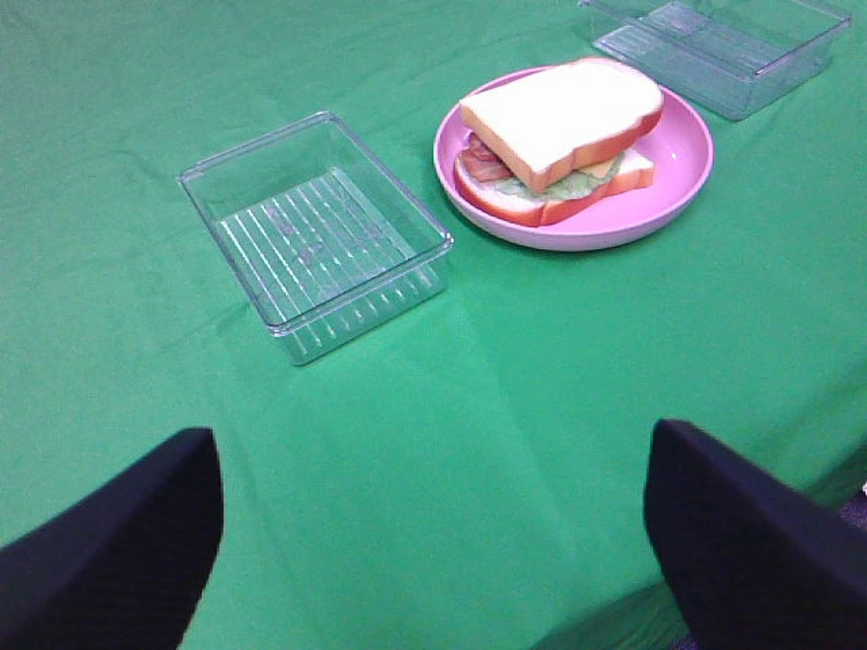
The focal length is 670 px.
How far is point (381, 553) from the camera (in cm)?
35.5
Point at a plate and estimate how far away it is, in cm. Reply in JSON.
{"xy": [679, 145], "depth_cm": 53.2}
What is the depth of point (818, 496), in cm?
39.0
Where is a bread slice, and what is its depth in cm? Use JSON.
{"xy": [558, 121], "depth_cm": 49.2}
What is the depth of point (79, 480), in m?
0.399
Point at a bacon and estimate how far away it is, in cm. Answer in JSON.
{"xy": [482, 165], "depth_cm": 50.6}
